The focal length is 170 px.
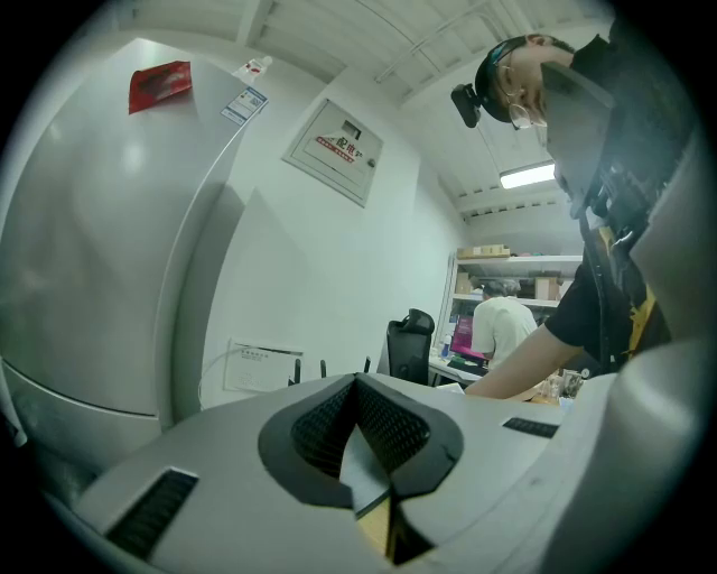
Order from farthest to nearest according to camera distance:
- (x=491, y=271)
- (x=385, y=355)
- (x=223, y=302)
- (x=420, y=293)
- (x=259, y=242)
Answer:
1. (x=491, y=271)
2. (x=420, y=293)
3. (x=385, y=355)
4. (x=259, y=242)
5. (x=223, y=302)

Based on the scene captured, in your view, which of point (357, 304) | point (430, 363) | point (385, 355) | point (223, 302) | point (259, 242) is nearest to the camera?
point (223, 302)

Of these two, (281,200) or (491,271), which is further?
(491,271)

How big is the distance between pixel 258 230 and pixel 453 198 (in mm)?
2514

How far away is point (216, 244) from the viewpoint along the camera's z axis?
0.540 m

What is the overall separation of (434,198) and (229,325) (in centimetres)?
212.6

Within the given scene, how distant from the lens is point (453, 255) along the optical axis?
1.931 metres

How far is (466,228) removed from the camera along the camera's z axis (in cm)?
238.1

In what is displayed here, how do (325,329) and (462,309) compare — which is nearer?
(325,329)

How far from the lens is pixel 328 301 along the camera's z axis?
77.6 centimetres

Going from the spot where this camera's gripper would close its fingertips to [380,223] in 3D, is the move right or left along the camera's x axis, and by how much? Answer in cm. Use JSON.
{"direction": "right", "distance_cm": 12.1}

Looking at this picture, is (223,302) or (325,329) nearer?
(223,302)

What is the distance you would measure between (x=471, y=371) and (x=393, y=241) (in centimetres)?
115.1

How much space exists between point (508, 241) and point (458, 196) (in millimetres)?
1007

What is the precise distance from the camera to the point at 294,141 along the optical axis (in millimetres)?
615

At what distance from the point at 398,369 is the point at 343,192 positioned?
3.556ft

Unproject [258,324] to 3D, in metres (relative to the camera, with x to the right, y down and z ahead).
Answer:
(-0.391, 0.145, 0.599)

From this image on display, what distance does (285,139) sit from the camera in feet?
1.938

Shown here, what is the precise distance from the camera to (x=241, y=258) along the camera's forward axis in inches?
21.80

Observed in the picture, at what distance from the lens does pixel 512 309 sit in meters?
0.738

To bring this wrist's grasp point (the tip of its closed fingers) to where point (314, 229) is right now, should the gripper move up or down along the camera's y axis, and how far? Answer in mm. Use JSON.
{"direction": "up", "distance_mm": 314}

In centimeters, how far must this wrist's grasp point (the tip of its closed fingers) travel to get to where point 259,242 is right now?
65.7

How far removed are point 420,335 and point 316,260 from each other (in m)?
0.959

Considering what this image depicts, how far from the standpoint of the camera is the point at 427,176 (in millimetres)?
1623

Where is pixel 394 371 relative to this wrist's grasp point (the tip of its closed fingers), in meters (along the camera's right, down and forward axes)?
(0.224, 0.475, 0.876)

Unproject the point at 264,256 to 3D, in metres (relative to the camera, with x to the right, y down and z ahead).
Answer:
(-0.363, -0.123, 0.605)

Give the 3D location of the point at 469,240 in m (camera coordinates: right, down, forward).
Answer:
(1.774, -0.751, 2.346)
